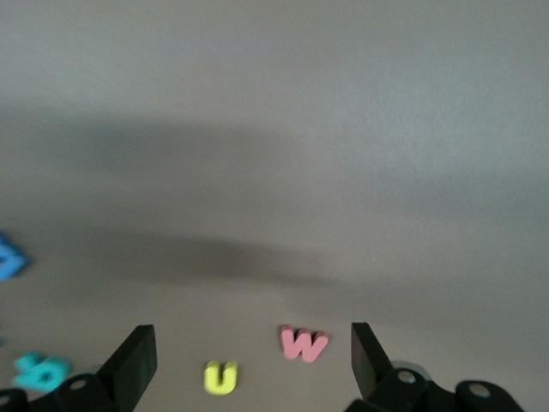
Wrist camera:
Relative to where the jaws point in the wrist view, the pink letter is 2.2 inches down.
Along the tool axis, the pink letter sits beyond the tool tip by 3.2 inches.
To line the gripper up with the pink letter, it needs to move 1.3 inches to the right.
